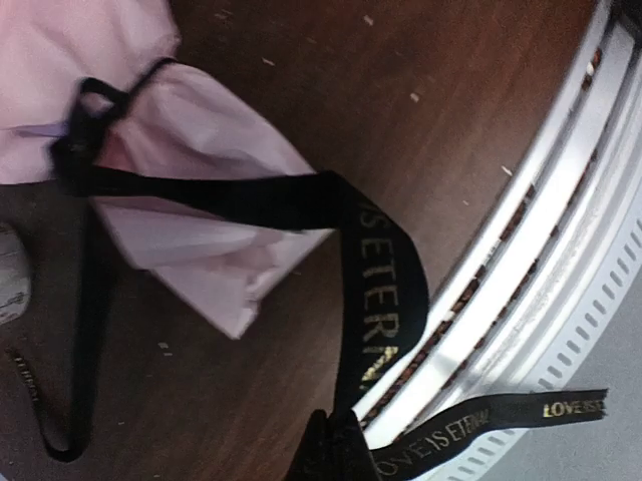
> Say the depth of the point at <491, 148>.
Estimated at 6.9 inches.
> Find the real distance, not the image one, between the point at <116, 224> and the point at <503, 62>.
Roughly 8.7 inches in a straight line.
> Camera-to-point at <533, 142> range?
6.8 inches.
> Give the depth of the point at <503, 62> relative to the camera.
The camera is 6.5 inches from the point at <503, 62>.
> So how far away from us is the point at <583, 87> in this picture?
Close to 6.4 inches.
> i need the depth for the point at <561, 13>
Roughly 6.1 inches from the viewpoint.
